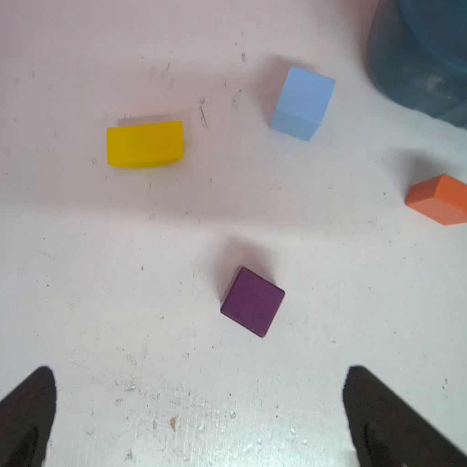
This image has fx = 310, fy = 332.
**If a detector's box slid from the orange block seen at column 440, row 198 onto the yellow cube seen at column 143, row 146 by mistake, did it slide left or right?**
Left

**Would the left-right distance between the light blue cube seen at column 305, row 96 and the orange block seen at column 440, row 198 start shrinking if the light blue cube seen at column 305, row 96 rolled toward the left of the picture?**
No

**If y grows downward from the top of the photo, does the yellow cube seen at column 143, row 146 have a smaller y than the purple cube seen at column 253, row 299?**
Yes

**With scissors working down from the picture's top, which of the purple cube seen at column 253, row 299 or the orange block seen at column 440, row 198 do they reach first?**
The orange block

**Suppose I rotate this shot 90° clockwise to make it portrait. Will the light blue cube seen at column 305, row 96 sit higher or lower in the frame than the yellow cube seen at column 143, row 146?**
Lower

